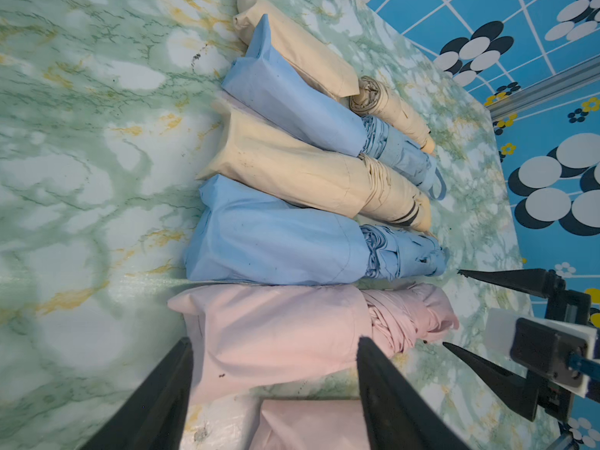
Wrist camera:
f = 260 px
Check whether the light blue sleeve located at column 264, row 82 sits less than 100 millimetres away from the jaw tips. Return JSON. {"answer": false}
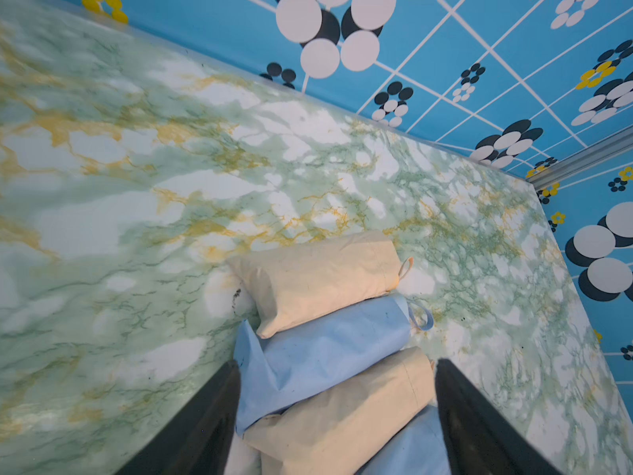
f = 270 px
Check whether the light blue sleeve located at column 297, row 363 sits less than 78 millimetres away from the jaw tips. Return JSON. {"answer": false}
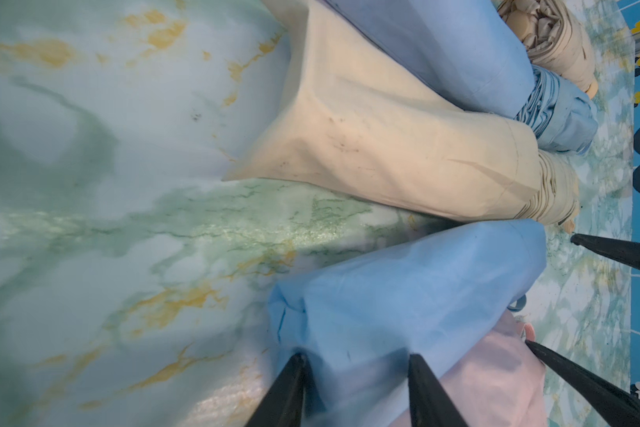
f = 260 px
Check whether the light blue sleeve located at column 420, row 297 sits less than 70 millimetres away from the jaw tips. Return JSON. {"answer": true}
